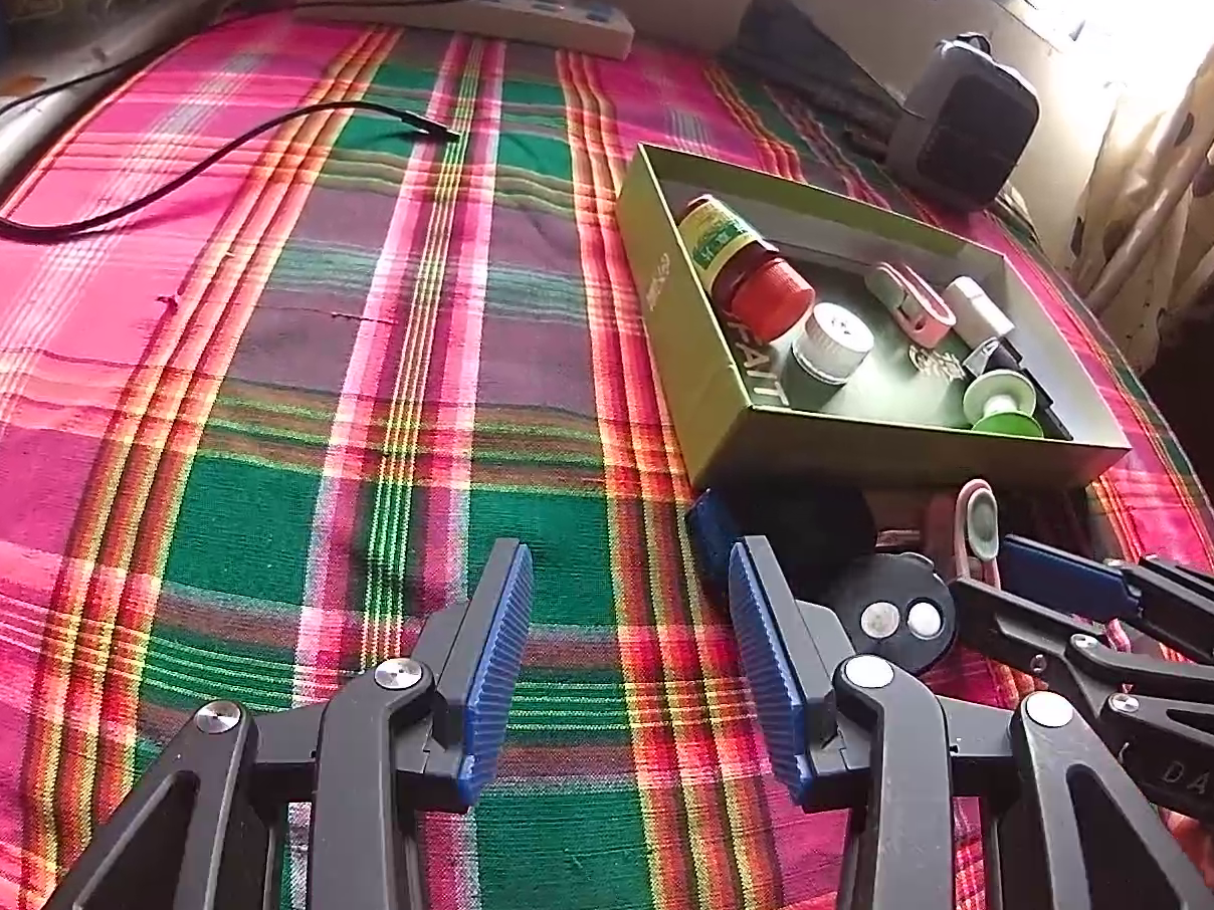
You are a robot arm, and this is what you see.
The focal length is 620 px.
- Sorting the image centre and the white cap seen at column 830, row 345 by x ascending, which comes first, the object or the centre?
= the centre
- If this image were split down the middle into two tiles, which tile would hold the white cap seen at column 830, row 345, left or right?
= right
